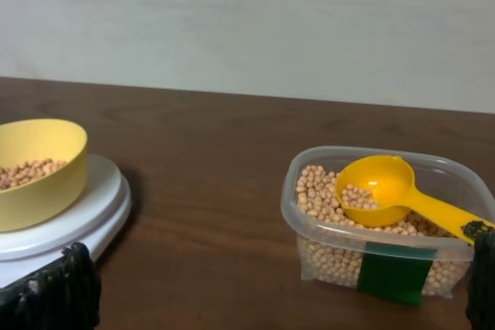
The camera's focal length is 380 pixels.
Q: Looking at the gripper, is the pale yellow bowl at 9,201 off to its left or its right?
A: left
Q: need to line the fingers up with the yellow scoop at 379,186, which way, left or right?
A: right
Q: How far should the end effector advance along its axis to be level with the yellow scoop at 379,186? Give it in centimetres. Number only.
A: 21.0
